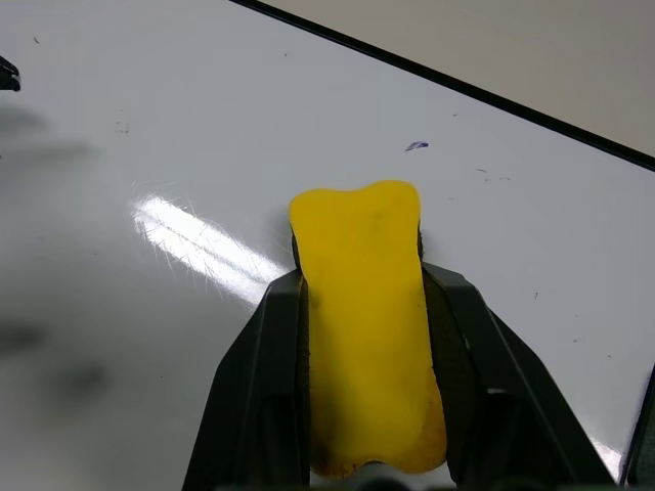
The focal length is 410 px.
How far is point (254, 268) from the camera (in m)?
0.121
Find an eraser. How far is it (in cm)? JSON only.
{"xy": [359, 307], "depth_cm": 9.0}
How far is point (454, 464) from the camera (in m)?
0.074
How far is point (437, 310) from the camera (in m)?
0.084
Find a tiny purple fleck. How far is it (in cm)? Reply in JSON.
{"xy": [416, 144], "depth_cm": 13.6}
